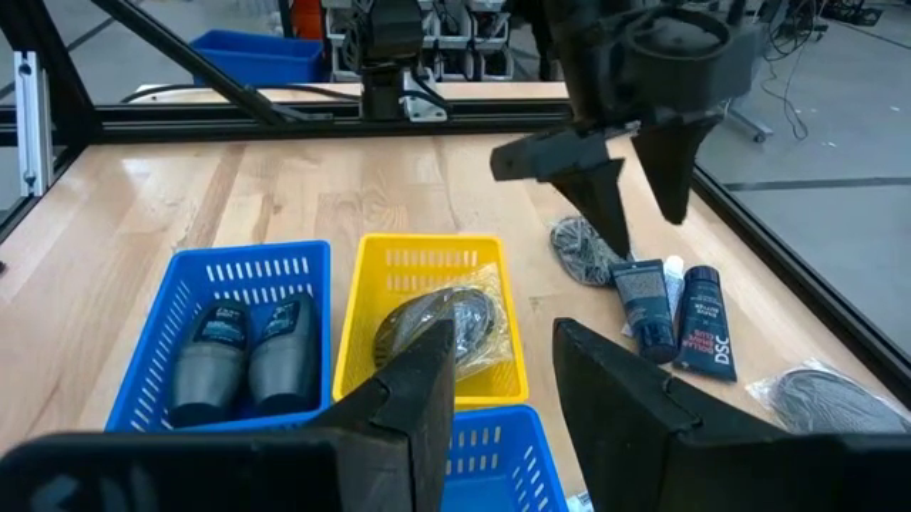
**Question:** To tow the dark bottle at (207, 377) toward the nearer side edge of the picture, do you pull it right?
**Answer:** No.

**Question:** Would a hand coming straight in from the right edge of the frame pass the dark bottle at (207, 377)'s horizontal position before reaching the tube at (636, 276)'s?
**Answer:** No.

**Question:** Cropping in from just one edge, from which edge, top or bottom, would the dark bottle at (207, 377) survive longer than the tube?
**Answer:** Top.

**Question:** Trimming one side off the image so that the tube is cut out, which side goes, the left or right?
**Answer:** Right.

